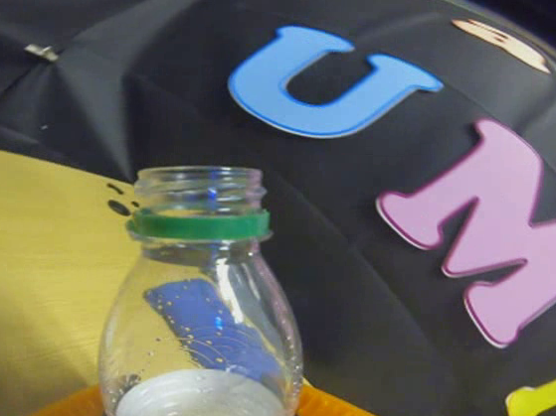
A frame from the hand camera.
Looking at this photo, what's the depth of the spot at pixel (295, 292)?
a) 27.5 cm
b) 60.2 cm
b)

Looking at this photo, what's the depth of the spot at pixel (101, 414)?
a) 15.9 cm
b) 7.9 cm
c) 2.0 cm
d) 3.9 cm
b)

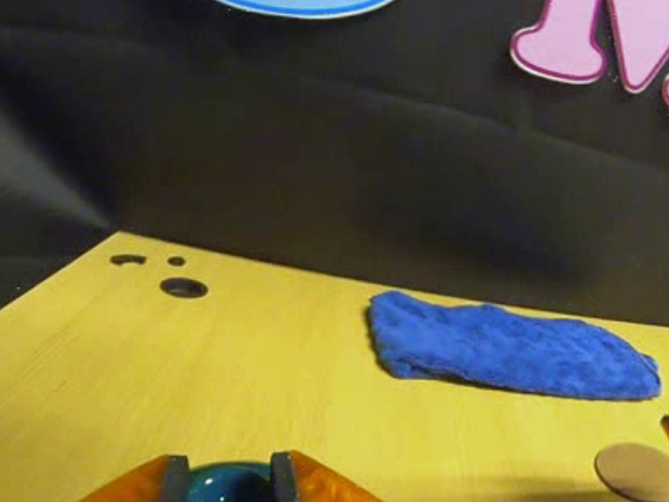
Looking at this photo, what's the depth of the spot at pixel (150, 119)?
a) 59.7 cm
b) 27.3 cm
a)

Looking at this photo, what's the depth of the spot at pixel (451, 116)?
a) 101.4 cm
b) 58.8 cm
b)

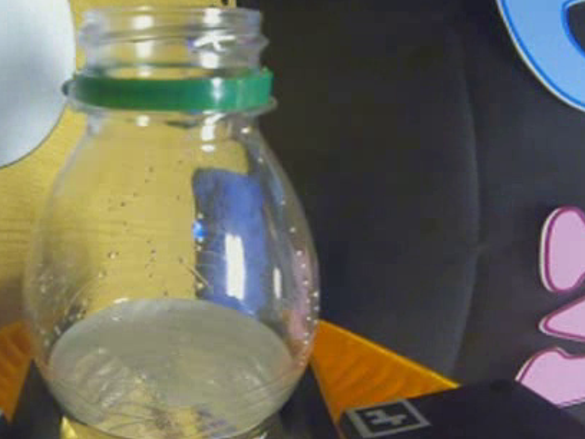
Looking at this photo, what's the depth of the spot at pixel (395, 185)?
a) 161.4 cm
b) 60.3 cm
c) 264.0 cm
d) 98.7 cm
b)

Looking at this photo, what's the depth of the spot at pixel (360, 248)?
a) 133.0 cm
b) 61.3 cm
b)

